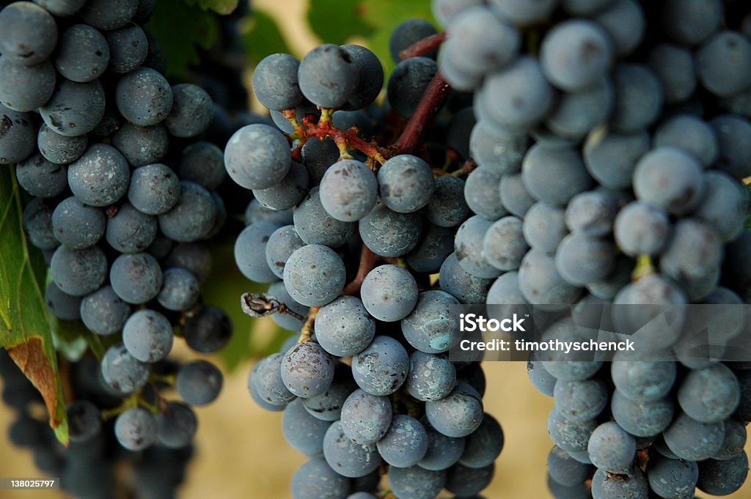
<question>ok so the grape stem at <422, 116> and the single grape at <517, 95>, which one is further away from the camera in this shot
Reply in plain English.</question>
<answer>It would be the grape stem.</answer>
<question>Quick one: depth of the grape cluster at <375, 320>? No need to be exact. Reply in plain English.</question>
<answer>Estimated at 0.24 meters.</answer>
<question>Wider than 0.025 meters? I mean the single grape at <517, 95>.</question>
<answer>No</answer>
